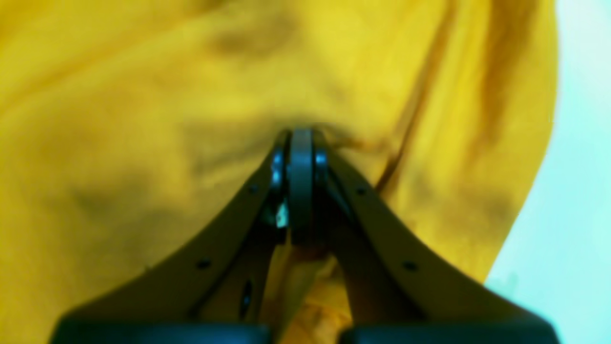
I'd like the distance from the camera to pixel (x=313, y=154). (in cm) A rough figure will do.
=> about 10 centimetres
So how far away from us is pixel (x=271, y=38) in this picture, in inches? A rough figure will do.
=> about 4 inches
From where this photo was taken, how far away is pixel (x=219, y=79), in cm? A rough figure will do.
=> about 12 centimetres
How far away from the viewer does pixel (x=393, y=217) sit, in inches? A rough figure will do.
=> about 3 inches
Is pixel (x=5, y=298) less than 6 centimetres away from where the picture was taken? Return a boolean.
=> false
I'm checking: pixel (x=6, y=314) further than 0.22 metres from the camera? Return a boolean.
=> false
